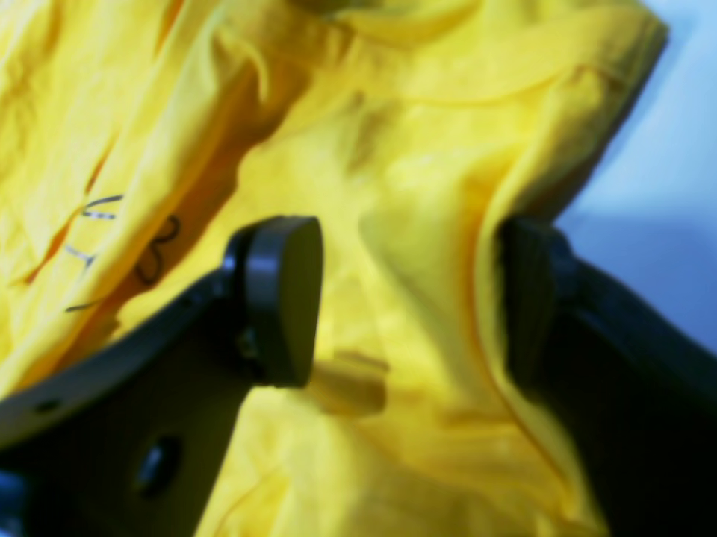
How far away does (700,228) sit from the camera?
0.099 m

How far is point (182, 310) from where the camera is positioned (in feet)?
0.265

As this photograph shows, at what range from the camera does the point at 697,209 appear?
0.325ft

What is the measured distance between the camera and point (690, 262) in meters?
0.099
